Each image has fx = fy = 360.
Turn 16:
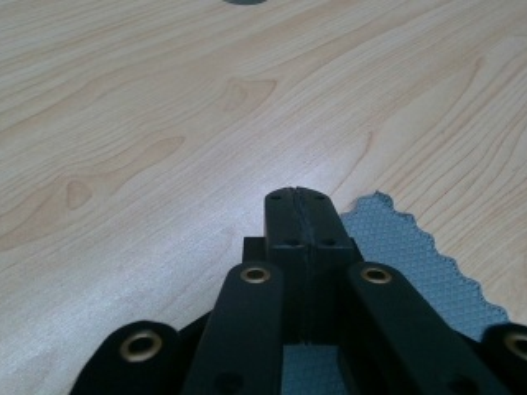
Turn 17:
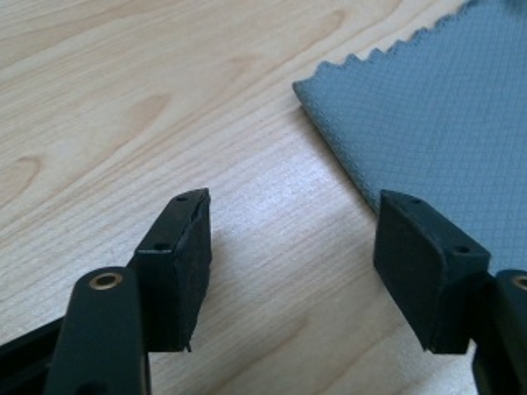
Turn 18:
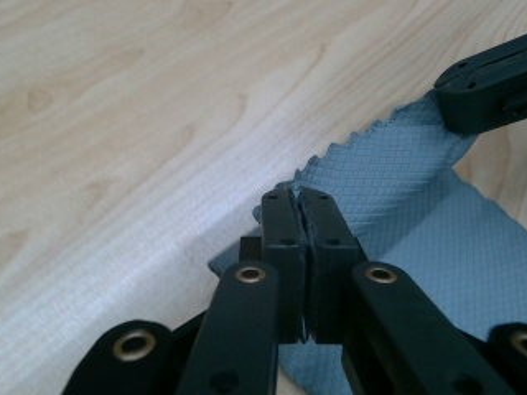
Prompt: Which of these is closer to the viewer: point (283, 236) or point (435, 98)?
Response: Point (283, 236)

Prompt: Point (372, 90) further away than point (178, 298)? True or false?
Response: True

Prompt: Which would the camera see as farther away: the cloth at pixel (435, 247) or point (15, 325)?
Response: The cloth at pixel (435, 247)

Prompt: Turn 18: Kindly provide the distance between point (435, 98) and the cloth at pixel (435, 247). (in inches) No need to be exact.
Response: Approx. 2 in

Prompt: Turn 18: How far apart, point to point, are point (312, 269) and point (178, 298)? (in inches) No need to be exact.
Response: Approx. 3 in

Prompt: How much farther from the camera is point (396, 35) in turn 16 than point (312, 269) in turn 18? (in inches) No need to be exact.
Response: 7 in

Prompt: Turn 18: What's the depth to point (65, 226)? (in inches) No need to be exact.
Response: Approx. 6 in

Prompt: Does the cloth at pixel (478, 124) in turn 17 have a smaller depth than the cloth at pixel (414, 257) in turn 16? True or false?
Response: True

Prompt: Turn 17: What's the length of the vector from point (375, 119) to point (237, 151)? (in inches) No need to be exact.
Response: Approx. 2 in

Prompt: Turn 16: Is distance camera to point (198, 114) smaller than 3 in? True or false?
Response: False

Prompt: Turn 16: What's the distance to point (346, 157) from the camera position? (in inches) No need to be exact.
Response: Approx. 8 in

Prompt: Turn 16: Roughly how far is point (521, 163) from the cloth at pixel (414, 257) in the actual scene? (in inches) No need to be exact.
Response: Approx. 4 in

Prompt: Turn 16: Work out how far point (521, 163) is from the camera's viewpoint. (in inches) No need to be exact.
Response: Approx. 8 in

